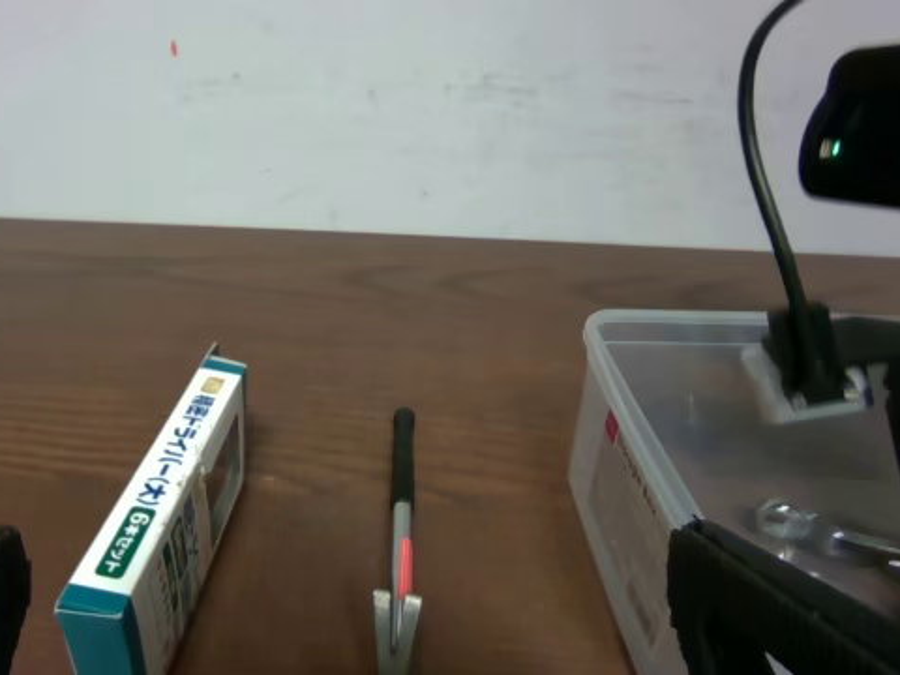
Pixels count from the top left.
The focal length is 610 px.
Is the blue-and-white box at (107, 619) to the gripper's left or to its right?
Left, judging by the image.
